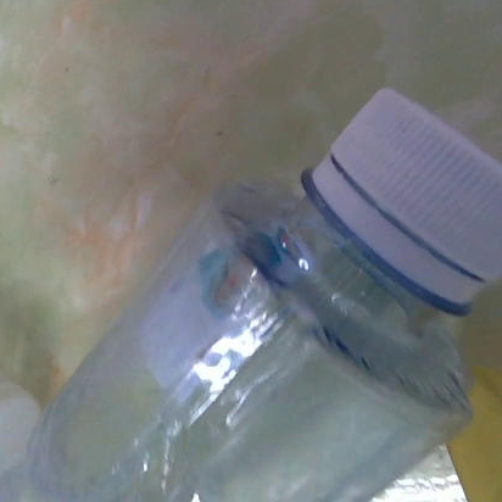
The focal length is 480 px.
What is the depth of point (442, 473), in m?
0.102
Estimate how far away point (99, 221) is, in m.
0.144
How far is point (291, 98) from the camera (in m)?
0.111
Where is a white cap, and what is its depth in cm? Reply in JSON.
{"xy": [436, 208], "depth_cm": 5.9}
